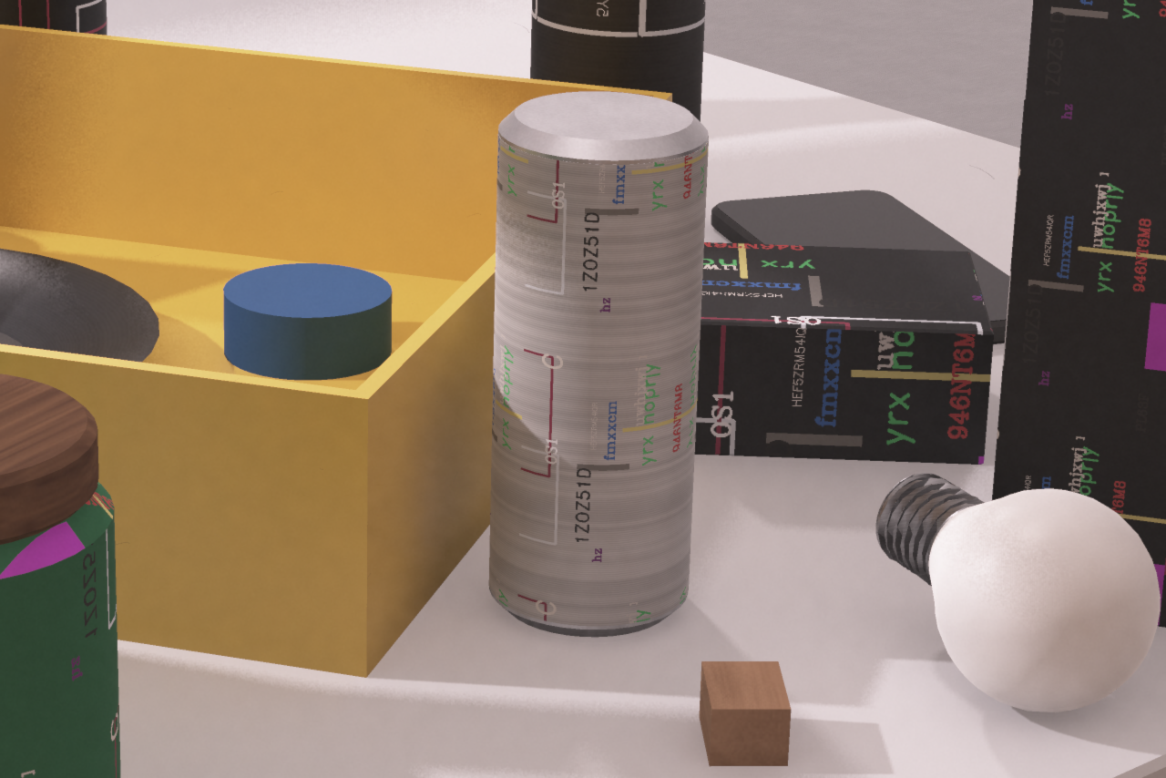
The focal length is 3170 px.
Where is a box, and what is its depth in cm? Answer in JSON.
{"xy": [843, 354], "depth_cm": 93.2}
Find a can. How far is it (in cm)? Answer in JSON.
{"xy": [596, 360], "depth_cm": 79.2}
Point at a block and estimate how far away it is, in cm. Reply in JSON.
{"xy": [744, 713], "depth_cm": 75.3}
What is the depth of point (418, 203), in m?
1.07
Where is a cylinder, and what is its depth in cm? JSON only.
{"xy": [307, 322], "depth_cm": 97.9}
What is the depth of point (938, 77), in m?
4.70
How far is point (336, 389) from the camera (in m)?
0.78
